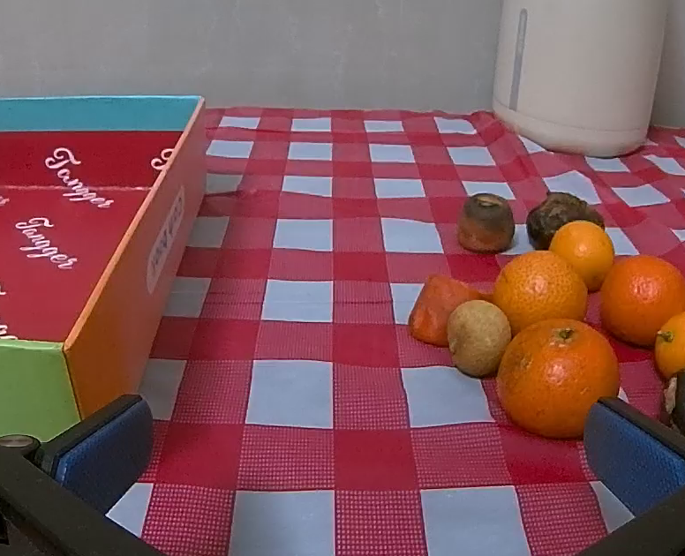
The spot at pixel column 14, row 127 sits 36 cm from the camera.
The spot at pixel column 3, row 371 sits 16 cm from the camera.
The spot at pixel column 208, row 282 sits 30 cm from the camera.
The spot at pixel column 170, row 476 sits 20 cm from the camera.
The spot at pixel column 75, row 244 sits 32 cm from the camera.
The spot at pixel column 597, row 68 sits 43 cm from the camera.
